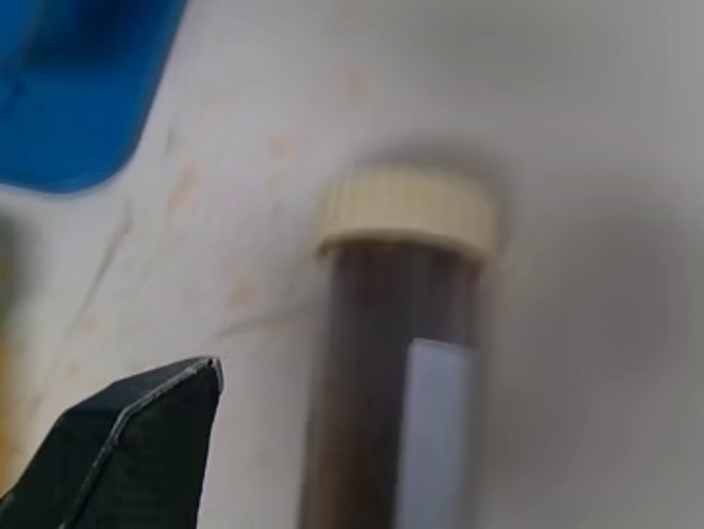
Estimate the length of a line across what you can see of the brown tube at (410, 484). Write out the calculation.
Real size ~ 3.0 cm
Edge pixels: (305, 476), (471, 489)
Size in pixels = sqrt((471 - 305)**2 + (489 - 476)**2) = 167 px
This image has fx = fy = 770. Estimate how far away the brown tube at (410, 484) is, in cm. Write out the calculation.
Distance = focal length * real size / size in pixels = 770 * 3.0 / 167 = 13.8 cm
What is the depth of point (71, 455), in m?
0.07
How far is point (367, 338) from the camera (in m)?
0.14
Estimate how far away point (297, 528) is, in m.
0.15
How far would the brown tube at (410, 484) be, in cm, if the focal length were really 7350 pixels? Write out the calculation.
Distance = focal length * real size / size in pixels = 7350 * 3.0 / 167 = 132.0 cm
